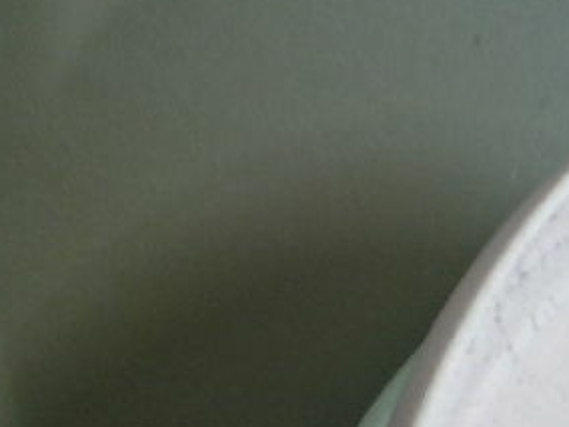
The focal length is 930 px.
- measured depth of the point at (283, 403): 21.4 centimetres
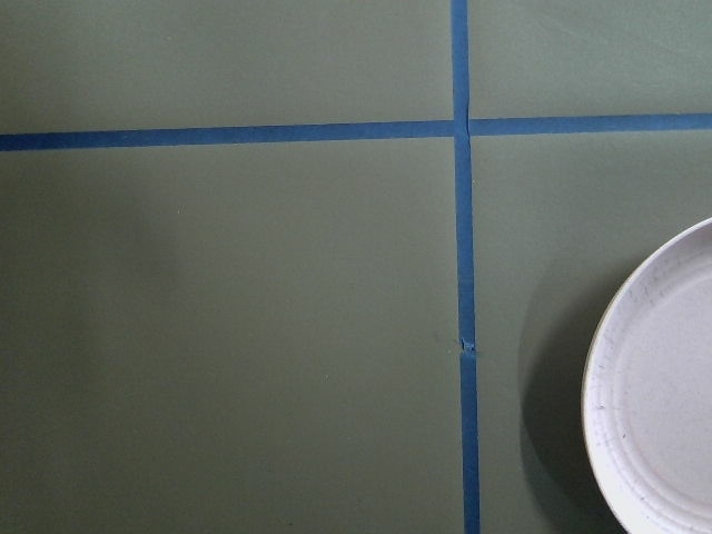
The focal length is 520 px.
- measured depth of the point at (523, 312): 31.8 centimetres
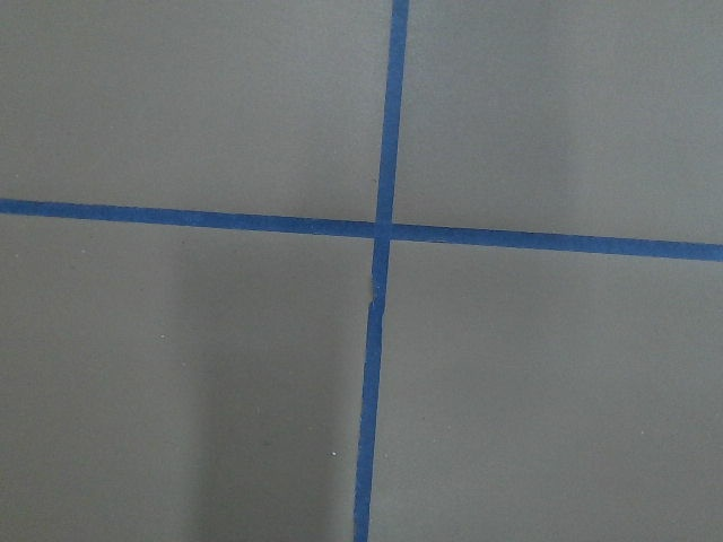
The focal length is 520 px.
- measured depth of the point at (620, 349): 31.8 centimetres
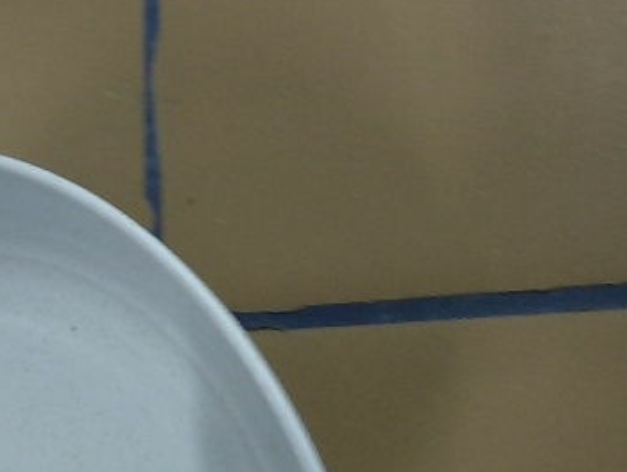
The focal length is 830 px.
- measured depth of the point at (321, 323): 35.3 centimetres
